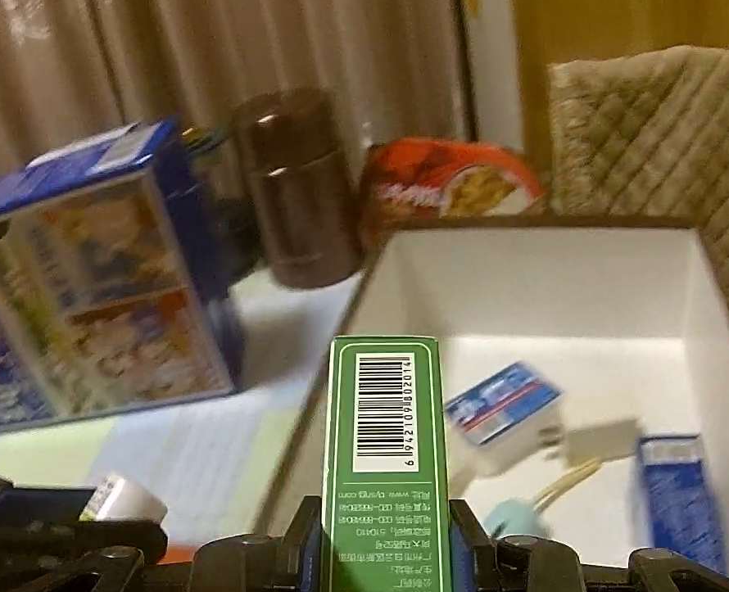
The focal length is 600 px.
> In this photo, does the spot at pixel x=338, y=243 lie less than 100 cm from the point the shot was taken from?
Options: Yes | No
Yes
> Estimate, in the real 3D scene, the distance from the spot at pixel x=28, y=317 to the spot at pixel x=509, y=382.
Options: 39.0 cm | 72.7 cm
39.0 cm
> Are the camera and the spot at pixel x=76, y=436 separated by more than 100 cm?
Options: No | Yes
No
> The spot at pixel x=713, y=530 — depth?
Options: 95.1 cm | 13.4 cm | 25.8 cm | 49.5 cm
25.8 cm
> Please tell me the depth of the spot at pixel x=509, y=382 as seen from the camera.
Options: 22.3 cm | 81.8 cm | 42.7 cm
42.7 cm
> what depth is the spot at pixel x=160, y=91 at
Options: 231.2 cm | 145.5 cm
145.5 cm
